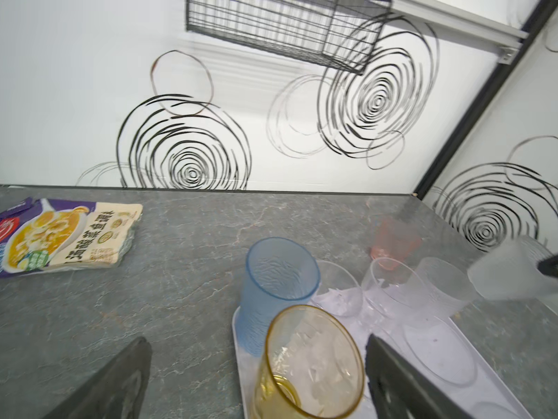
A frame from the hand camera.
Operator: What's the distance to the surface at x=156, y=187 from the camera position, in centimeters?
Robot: 56.4 cm
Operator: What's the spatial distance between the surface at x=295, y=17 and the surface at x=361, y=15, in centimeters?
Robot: 14.9 cm
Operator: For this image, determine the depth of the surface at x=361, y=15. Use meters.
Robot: 0.501 m
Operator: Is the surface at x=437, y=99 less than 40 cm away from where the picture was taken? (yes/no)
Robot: no
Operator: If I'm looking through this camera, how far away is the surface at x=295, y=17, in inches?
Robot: 17.8 in
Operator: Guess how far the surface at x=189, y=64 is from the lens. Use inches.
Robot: 18.0 in
